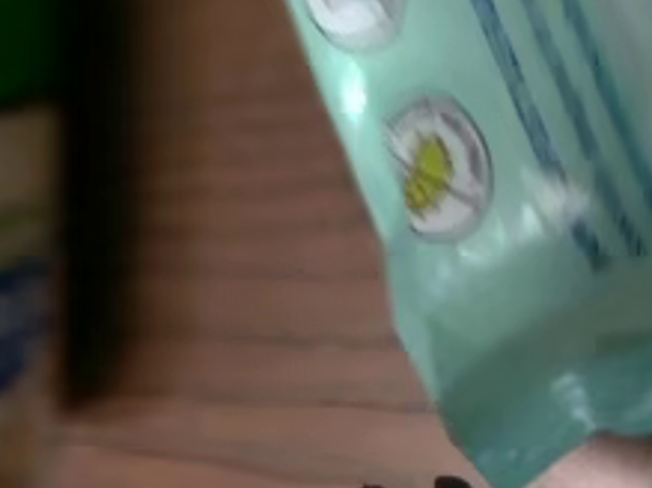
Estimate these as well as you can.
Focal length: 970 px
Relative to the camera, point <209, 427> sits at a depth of 13.9 centimetres.
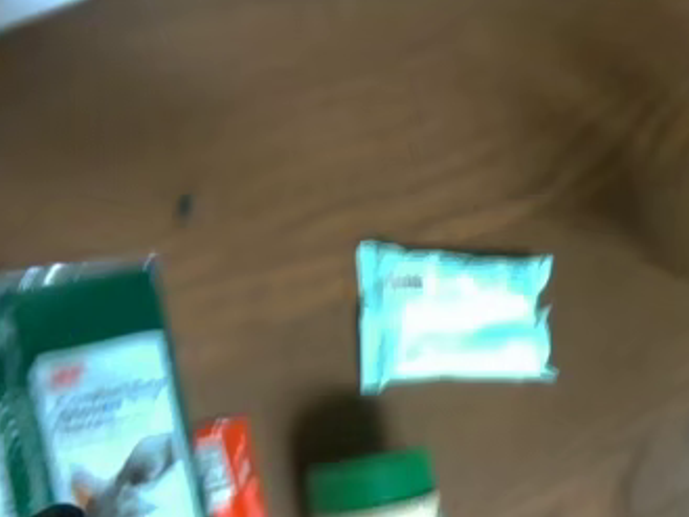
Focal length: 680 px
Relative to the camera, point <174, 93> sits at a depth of 40.7 centimetres.
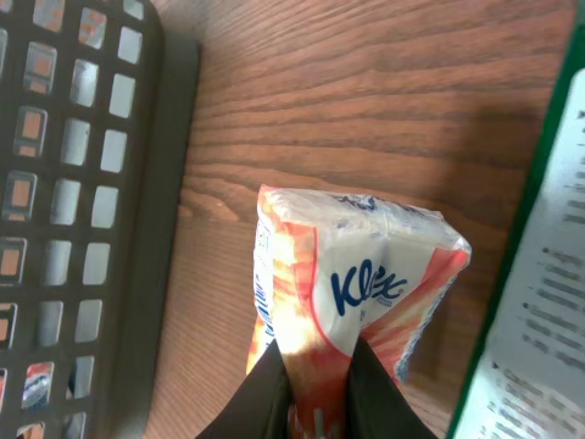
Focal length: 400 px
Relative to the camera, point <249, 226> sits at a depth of 22.0 centimetres.
